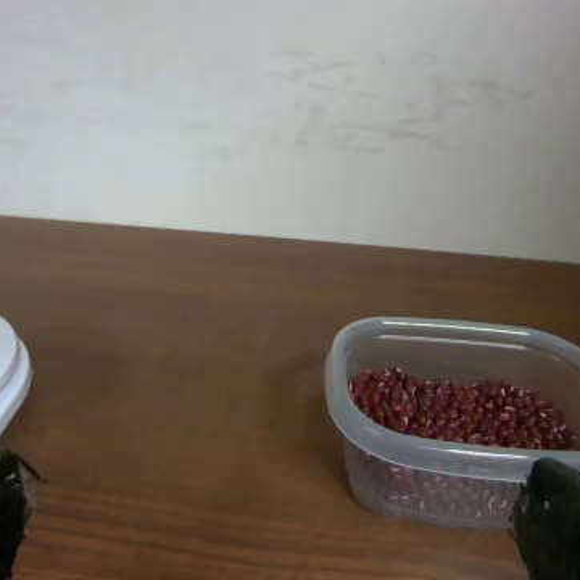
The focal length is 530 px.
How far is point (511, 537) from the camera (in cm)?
28.4
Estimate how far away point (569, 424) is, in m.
0.311
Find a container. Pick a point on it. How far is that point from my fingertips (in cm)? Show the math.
Where the fingertips would meet: pixel (276, 480), depth ≈ 9.5 cm
Container: pixel (427, 480), depth ≈ 26.4 cm
Forward = object depth − fingertip depth = 26.4 − 9.5 = 16.9 cm
Right of the fingertips ≈ 7.6 cm
Down from the fingertips ≈ 6.3 cm
Total distance = √(forward² + right² + down²) = √(16.9² + 7.6² + 6.3²) = 19.6 cm
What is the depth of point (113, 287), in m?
0.501
